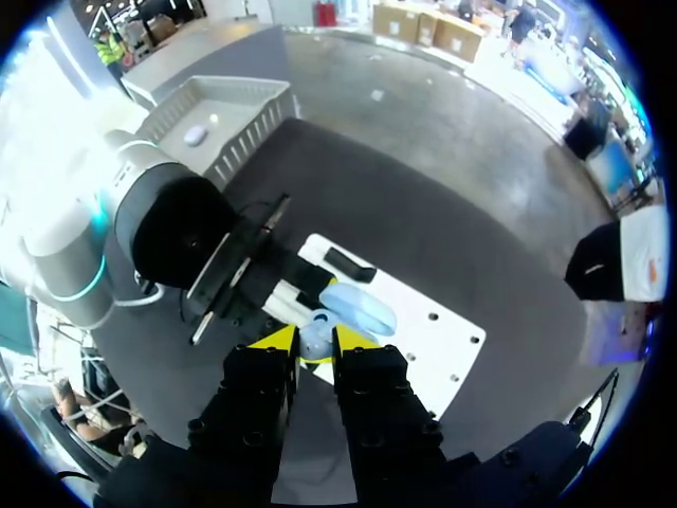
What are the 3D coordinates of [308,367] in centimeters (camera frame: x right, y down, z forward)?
(-2.1, 15.3, 25.4)

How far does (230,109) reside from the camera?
0.407 m

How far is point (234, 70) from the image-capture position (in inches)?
26.61

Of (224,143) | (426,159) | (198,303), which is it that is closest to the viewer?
(198,303)

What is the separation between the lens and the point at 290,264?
152 millimetres

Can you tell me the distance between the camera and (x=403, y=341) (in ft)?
0.822

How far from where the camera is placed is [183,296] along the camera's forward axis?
28.9 cm

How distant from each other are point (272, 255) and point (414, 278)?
0.201m

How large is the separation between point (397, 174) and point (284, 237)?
19.9cm

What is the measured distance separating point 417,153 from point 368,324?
4.391 ft

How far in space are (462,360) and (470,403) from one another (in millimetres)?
82

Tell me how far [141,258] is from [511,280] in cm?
42.9

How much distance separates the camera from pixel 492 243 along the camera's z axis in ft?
0.926

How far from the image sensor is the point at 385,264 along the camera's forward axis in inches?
11.31

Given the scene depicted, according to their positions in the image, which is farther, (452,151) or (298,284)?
(452,151)

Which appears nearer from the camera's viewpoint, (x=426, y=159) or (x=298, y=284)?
(x=298, y=284)

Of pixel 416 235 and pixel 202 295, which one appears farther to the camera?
pixel 416 235

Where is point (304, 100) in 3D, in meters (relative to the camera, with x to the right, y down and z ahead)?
(-0.153, -1.072, 1.380)

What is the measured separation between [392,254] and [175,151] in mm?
486

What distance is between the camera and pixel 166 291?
11.50 inches

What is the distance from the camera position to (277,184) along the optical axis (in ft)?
1.091

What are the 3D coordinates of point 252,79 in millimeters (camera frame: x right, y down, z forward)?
(-140, -322, 327)

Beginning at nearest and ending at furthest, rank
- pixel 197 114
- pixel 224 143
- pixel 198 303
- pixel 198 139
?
pixel 198 303
pixel 224 143
pixel 198 139
pixel 197 114
